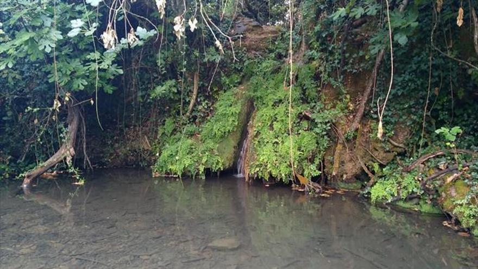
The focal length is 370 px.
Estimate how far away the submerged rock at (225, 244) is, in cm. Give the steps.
Endpoints: (207, 245), (240, 244)
True size ≈ 37.9 cm
Size in pixels = √((240 - 207)² + (245 - 244)²) = 33 px
Depth = focal length · true size / size in pixels = 370 · 37.9 / 33 = 424.9 cm
